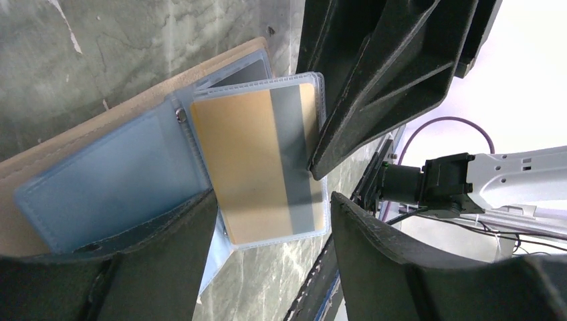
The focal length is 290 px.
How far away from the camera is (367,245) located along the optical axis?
8.4 centimetres

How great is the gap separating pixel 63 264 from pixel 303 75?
10.4 cm

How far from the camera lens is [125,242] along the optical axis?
81 mm

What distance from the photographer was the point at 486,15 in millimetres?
124

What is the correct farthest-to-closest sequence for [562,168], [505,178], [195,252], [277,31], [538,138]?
[538,138]
[505,178]
[562,168]
[277,31]
[195,252]

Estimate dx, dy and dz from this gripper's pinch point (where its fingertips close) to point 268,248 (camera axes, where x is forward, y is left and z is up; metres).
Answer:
(0.065, 0.005, -0.047)

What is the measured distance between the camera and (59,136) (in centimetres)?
9.2

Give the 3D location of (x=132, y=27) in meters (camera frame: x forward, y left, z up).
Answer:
(0.108, 0.057, 0.051)

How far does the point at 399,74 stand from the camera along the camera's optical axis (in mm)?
128

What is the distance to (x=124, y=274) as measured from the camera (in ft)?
0.217

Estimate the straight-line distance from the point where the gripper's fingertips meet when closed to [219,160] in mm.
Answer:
33

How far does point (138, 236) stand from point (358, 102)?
9.3cm

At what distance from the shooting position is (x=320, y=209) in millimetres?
155

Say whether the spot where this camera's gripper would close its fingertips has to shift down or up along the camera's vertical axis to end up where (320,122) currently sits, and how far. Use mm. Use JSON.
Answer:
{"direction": "up", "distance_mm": 36}

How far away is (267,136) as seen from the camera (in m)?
0.133

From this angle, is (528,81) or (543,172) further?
(528,81)

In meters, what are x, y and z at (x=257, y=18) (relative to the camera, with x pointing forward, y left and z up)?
(0.172, 0.015, 0.086)

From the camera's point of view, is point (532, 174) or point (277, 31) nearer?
point (277, 31)

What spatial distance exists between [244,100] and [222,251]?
9.0 centimetres

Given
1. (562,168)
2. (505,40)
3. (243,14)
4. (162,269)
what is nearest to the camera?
(162,269)

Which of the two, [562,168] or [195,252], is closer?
[195,252]

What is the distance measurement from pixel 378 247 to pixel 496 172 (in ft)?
1.228

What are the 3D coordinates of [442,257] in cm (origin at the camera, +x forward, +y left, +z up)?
(6.7, -3.7, -2.2)

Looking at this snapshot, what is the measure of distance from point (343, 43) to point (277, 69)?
0.232 feet

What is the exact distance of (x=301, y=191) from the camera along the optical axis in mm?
148

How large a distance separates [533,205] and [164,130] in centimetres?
88.8

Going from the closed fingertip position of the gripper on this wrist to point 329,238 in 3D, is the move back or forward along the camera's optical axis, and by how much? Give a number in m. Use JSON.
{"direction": "forward", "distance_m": 0.181}
